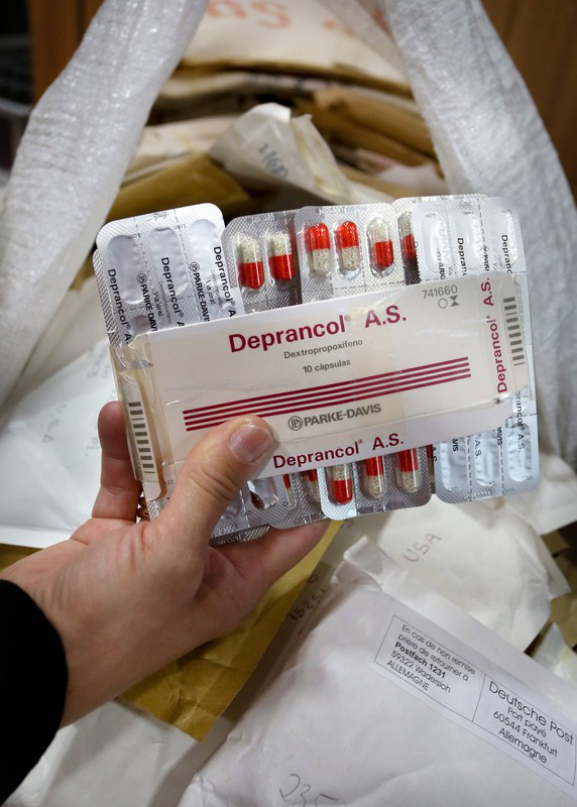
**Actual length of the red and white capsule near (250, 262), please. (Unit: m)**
Estimated 0.019 metres.

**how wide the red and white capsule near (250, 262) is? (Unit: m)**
Just about 0.008 metres.

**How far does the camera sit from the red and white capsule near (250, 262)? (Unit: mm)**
Estimated at 325 millimetres.

